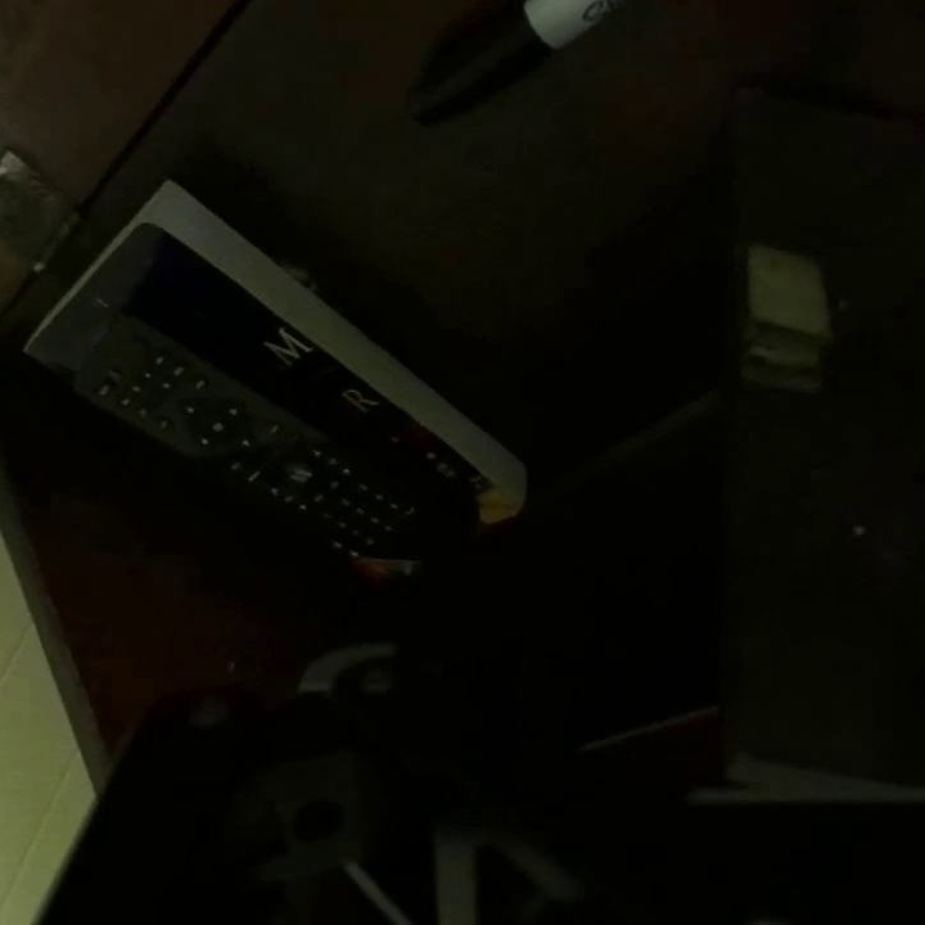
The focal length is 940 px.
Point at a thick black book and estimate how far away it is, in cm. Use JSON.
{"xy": [235, 289], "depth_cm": 35.1}
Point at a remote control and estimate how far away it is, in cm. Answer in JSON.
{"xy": [261, 442], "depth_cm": 37.6}
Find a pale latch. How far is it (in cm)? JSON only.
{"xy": [788, 302], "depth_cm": 23.1}
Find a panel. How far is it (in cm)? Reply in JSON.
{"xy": [852, 477], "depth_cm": 19.9}
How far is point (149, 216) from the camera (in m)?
0.332
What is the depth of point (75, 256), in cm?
38.2
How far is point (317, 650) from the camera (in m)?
0.469
